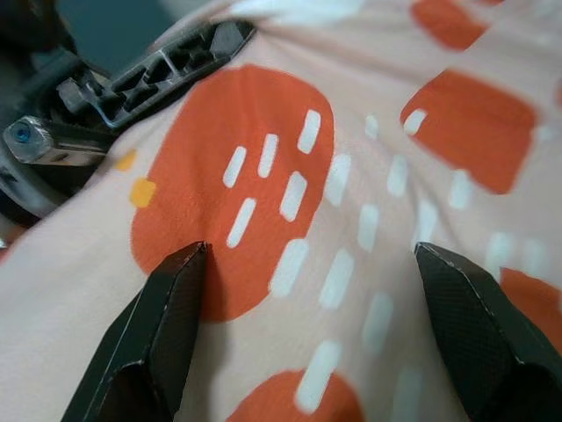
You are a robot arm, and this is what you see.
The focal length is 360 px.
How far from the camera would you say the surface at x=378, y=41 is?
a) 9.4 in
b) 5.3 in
b
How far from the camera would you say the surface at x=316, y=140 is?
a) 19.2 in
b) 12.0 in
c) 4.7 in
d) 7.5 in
c
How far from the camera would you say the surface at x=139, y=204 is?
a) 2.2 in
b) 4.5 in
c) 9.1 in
b
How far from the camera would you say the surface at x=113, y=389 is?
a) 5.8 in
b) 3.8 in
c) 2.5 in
c
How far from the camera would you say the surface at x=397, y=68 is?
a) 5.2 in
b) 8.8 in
a
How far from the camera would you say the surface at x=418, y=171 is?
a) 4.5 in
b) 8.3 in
a
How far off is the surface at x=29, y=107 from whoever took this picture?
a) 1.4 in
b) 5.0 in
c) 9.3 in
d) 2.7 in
b
